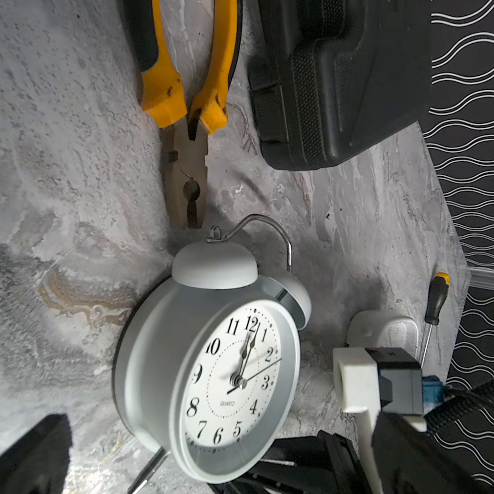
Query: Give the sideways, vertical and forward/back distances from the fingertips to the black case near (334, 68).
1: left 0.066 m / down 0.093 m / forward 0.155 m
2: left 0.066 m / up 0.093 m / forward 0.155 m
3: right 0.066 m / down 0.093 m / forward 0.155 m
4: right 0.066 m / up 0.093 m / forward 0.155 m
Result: 4
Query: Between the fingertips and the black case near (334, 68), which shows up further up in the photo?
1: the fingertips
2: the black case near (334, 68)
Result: 2
